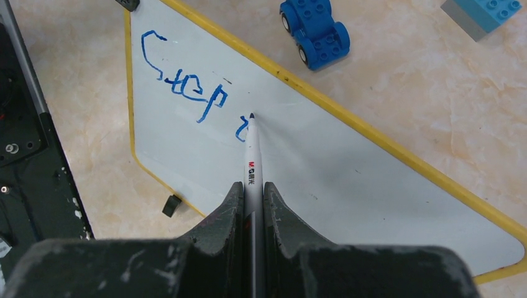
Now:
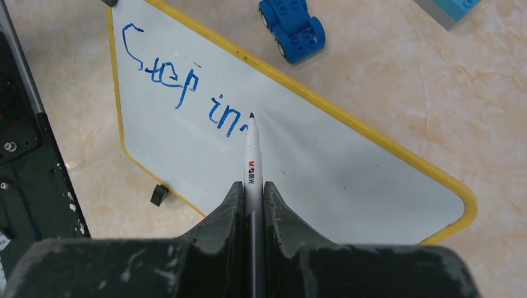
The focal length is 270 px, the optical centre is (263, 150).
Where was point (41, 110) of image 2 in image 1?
[44, 110]
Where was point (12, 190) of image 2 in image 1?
[14, 195]
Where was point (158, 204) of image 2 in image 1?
[170, 215]
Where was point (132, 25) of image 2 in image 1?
[153, 33]
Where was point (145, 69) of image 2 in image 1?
[164, 79]
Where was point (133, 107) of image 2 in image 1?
[149, 117]
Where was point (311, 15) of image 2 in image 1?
[335, 19]
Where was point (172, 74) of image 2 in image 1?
[196, 87]
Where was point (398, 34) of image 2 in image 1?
[425, 43]
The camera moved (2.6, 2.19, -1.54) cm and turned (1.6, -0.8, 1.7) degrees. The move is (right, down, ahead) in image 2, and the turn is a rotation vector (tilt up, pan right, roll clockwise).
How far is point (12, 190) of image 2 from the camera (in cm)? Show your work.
Same point in image 1: (14, 195)
Lens distortion: small
Without the rotation = (14, 195) rotated by (-1.6, 0.8, -1.7) degrees = (21, 209)
Parallax in y = 209 - 190 = 19 px
Pixels from centre = 209 - 150 = 59 px
Depth = (focal length * move down - pixels from centre * move ahead) / parallax = (270 * 2.19 - 59 * (-1.54)) / 19 = (591.3 - (-90.86)) / 19 = 682.16 / 19 = 35.9 cm
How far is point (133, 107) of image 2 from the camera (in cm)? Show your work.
Same point in image 1: (149, 117)
Lens distortion: small
Without the rotation = (149, 117) rotated by (-1.6, 0.8, -1.7) degrees = (153, 128)
Parallax in y = 128 - 107 = 21 px
Pixels from centre = 128 - 150 = -22 px
Depth = (focal length * move down - pixels from centre * move ahead) / parallax = (270 * 2.19 - (-22) * (-1.54)) / 21 = (591.3 - 33.88) / 21 = 557.42 / 21 = 26.5 cm
